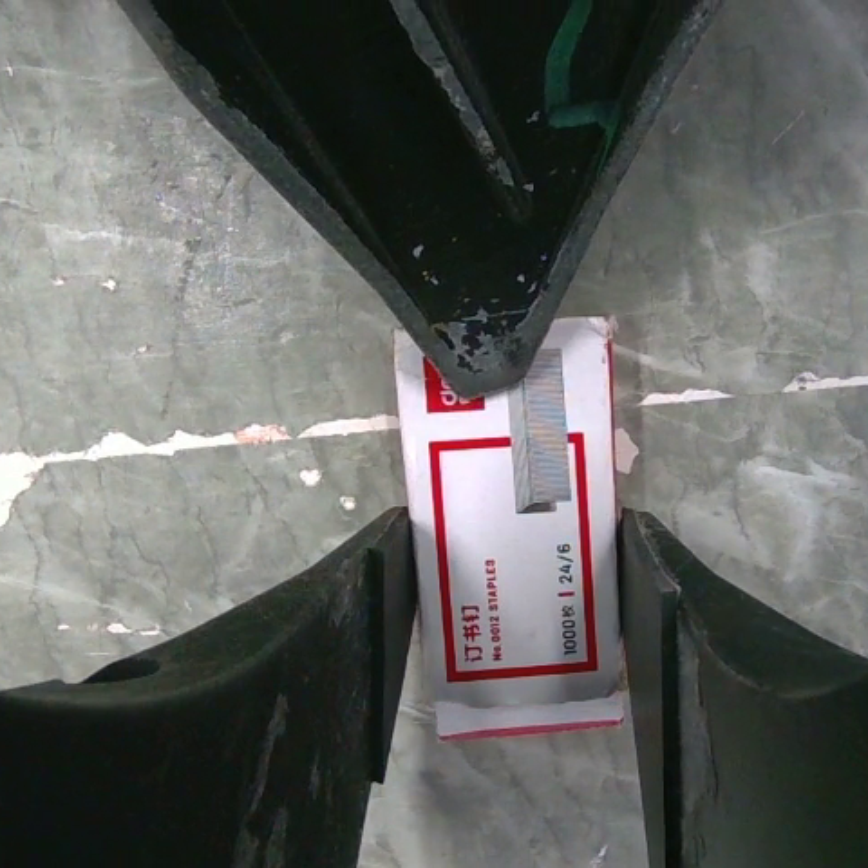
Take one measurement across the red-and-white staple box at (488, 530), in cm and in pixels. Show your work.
Physical span ≈ 3.6 cm
Opposite edges: (412, 536), (618, 520)
Span in the image = sqrt((618 - 412)^2 + (536 - 520)^2) = 207 px
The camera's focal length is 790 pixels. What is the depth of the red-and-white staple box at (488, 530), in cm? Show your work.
Depth = focal length * physical span / span in the image = 790 * 3.6 / 207 = 13.7 cm
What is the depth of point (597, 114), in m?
0.096
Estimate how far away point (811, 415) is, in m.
0.152
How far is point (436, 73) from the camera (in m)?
0.088
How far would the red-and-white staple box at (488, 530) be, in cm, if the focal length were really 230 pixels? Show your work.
Depth = focal length * physical span / span in the image = 230 * 3.6 / 207 = 4.0 cm
